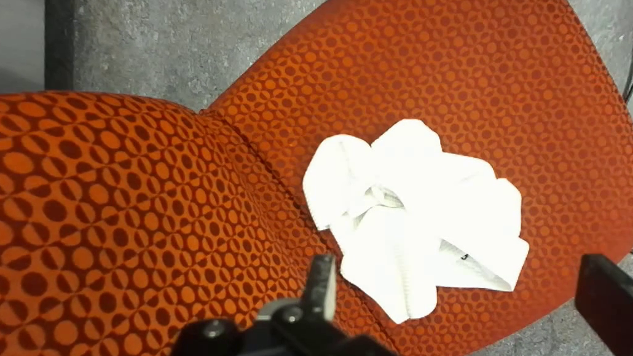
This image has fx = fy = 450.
How wide must the gripper open to fit around the shirt, in metres? Reply in plain English. roughly 0.244 m
Tell me the distance from the viewpoint to the shirt. In metres, please. Reply in plain English. Close to 0.552 m.
